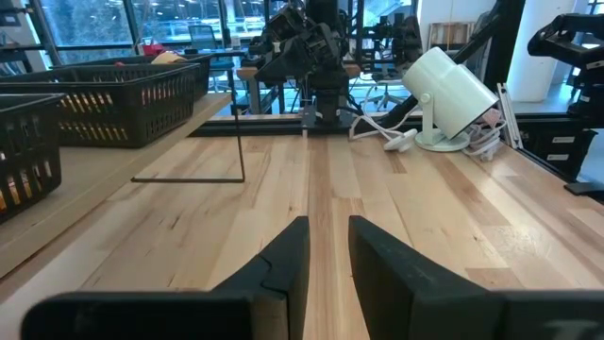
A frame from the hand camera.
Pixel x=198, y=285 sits 30.7 centimetres from the camera.
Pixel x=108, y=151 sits 25.2 centimetres from the camera.
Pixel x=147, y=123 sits 25.6 centimetres from the camera.
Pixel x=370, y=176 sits 51.6 centimetres from the camera.
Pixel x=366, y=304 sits 8.6 centimetres from the camera.
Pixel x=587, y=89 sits 67.2 centimetres from the camera.
